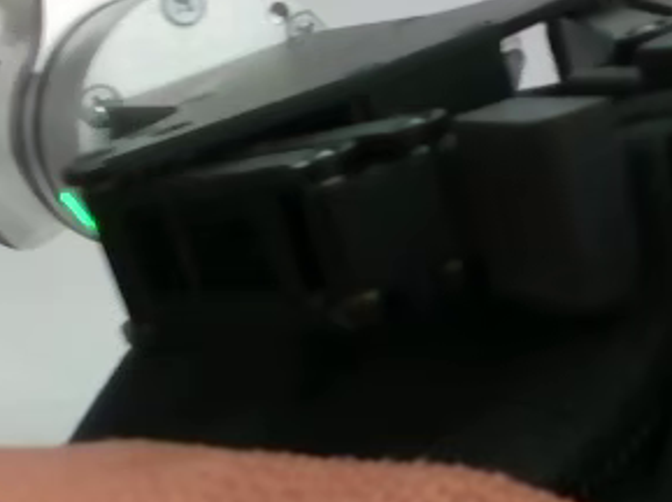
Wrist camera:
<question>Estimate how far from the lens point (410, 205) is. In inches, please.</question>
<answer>6.2 in.</answer>
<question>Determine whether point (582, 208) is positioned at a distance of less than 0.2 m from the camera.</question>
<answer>Yep.</answer>
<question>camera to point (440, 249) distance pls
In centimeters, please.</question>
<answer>15.8 cm.</answer>
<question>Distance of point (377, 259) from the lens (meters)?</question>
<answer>0.157 m.</answer>
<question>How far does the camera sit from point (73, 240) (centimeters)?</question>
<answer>66.3 cm.</answer>
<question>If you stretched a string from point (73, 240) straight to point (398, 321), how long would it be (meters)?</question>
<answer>0.518 m.</answer>
